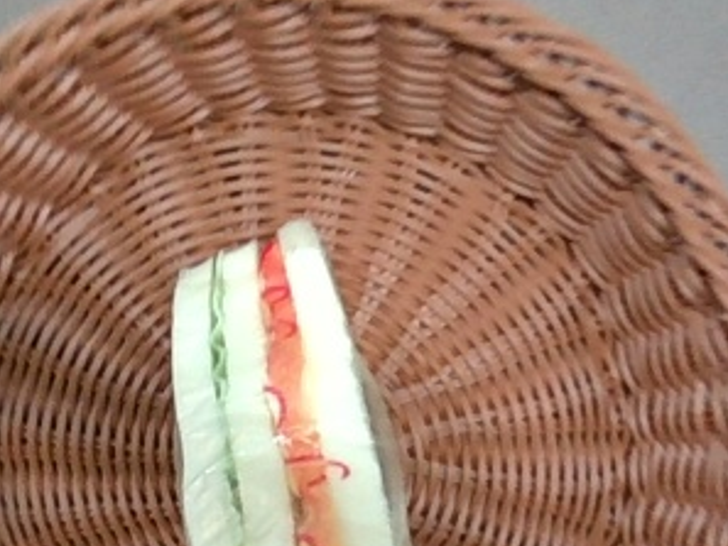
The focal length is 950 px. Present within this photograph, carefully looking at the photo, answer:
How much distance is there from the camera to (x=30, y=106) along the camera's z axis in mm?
275

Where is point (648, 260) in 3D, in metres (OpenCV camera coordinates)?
(0.083, -0.003, 0.283)

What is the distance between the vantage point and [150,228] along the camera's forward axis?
1.005ft

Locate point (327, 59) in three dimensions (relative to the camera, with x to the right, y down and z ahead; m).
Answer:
(-0.011, -0.060, 0.285)

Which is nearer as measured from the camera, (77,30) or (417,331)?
(77,30)

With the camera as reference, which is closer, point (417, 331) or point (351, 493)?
point (351, 493)

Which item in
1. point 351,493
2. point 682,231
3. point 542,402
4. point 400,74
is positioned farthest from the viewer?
point 542,402

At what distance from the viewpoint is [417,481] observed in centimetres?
30.2

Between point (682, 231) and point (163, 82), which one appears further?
point (163, 82)

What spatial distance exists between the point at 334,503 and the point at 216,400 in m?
0.044

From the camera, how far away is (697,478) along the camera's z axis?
284 millimetres

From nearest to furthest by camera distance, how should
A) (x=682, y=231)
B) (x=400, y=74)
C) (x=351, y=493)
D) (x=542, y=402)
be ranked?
(x=351, y=493)
(x=682, y=231)
(x=400, y=74)
(x=542, y=402)

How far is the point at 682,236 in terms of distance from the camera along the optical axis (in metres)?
0.264

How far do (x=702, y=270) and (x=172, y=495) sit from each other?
7.08 inches

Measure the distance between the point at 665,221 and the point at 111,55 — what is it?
160mm

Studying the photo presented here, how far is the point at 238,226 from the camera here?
306mm

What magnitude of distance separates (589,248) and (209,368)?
12.7cm

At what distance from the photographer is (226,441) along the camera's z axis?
0.772 feet

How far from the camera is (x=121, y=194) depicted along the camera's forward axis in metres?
0.307

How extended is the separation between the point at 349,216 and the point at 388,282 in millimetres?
24

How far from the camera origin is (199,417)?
9.54 inches

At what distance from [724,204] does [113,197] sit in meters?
0.183

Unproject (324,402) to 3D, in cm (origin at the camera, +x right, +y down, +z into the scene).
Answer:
(-1.0, 3.3, 23.9)
